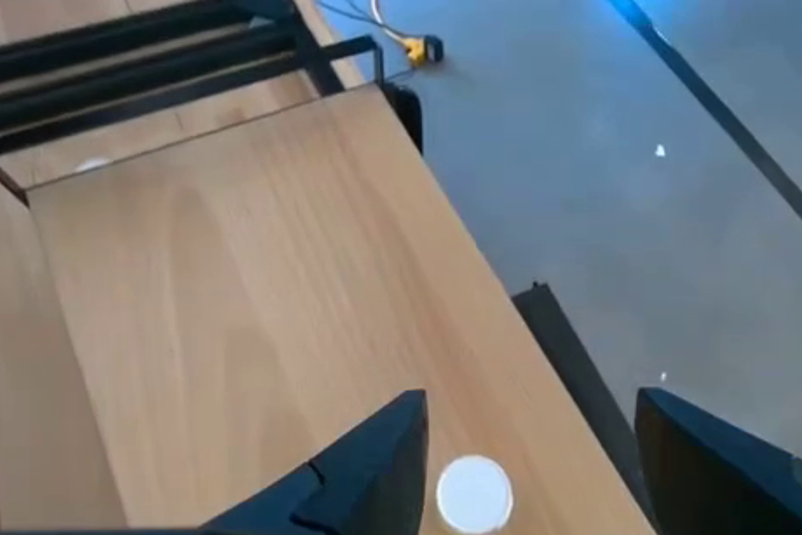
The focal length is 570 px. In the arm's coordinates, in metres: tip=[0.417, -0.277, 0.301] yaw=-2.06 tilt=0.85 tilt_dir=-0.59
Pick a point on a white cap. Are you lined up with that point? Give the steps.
White cap: pixel (473, 481)
Spot straight below the gripper: (487, 496)
Error right in the picture: about -0.005 m
Error up in the picture: about 0.005 m
Picture right, in the arm's axes = (cos(yaw), sin(yaw)) = (cos(-2.06), sin(-2.06)) = (-0.470, -0.883)
Picture up, in the arm's axes = (-sin(yaw), cos(yaw)) = (0.883, -0.470)
Move = error right * picture right + error up * picture up = -0.005 * (-0.470, -0.883) + 0.005 * (0.883, -0.470) = (0.007, 0.002) m
New position = tip + move = (0.417, -0.277) + (0.007, 0.002) = (0.424, -0.275) m
Length of the move = sqrt(0.007^2 + 0.002^2) = 0.007 m
Lined up (within 0.02 m)? 0.007 < 0.02, so yes
